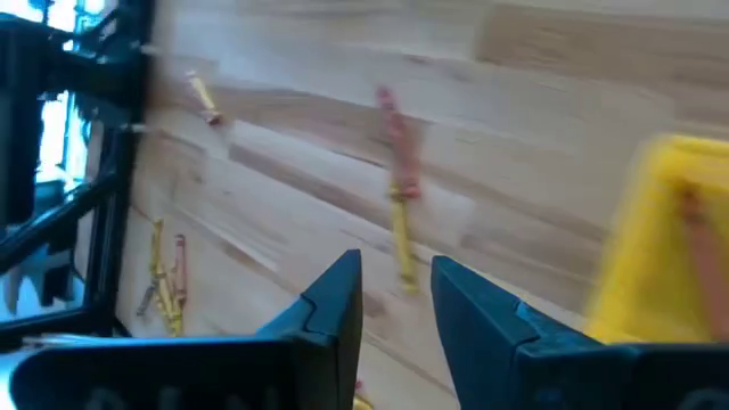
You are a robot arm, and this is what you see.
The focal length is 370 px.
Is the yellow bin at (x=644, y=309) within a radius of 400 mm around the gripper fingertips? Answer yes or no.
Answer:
yes
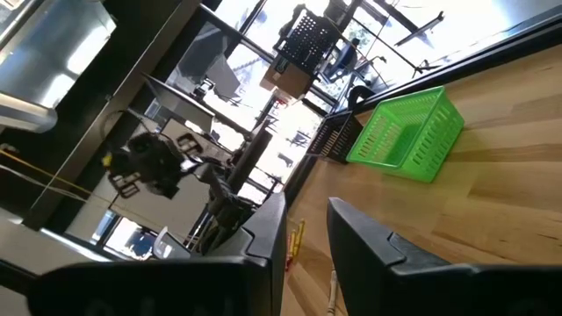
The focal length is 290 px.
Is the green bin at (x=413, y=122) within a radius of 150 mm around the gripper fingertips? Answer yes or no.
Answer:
no
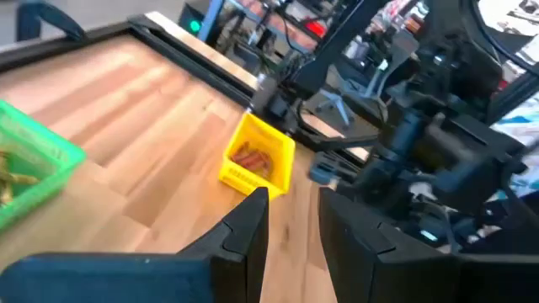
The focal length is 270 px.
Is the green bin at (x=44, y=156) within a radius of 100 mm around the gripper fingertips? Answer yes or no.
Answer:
no
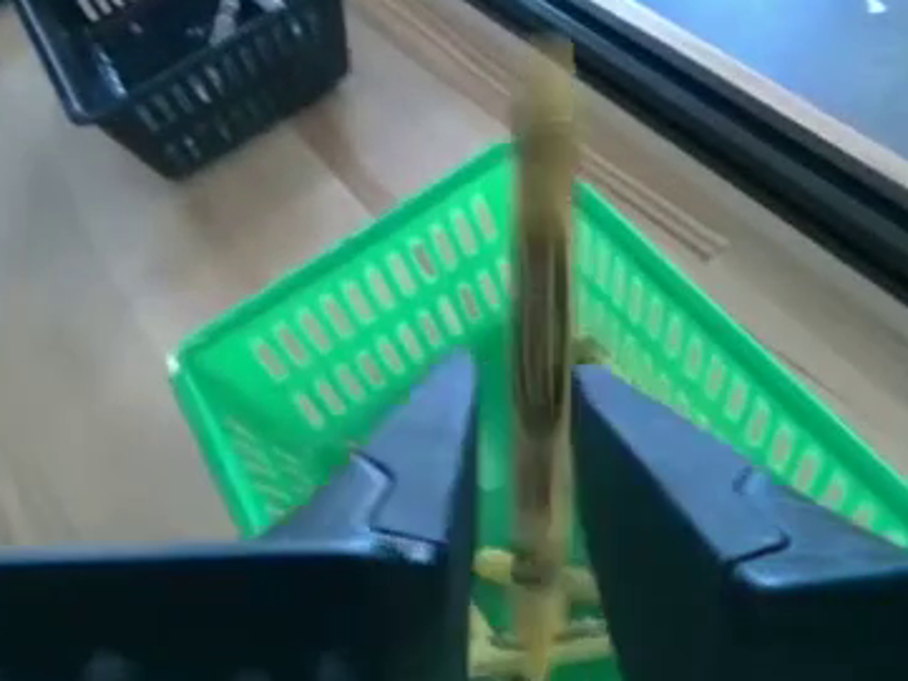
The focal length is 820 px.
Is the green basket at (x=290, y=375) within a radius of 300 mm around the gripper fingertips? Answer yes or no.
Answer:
yes
